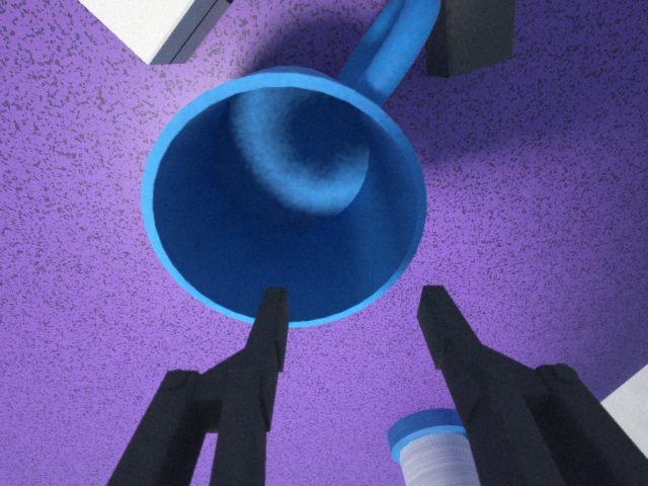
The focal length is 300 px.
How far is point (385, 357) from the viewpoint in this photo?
0.258 metres

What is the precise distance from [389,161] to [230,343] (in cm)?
18.9

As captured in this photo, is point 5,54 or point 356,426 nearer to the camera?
point 5,54

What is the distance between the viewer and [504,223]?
0.194 meters

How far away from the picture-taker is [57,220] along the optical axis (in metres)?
0.170

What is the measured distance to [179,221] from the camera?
0.108 m

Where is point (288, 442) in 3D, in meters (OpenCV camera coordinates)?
(-0.039, 0.215, 0.322)

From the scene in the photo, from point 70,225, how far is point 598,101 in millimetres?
300

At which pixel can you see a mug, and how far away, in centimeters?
(294,182), 16.5 centimeters

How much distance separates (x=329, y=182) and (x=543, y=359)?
269 millimetres

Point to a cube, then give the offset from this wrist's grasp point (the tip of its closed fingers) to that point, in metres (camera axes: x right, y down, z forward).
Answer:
(470, 36), offset (0.047, -0.100, 0.014)

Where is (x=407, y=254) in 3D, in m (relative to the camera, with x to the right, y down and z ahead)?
(0.029, 0.004, 0.103)

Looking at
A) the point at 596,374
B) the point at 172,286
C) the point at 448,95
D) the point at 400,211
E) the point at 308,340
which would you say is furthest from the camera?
the point at 596,374

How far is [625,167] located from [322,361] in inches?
9.68

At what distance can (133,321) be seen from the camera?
21.5 cm

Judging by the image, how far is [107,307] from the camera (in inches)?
8.12

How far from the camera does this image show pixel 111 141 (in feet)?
0.494

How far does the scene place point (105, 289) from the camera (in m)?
0.198

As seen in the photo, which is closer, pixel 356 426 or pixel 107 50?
pixel 107 50
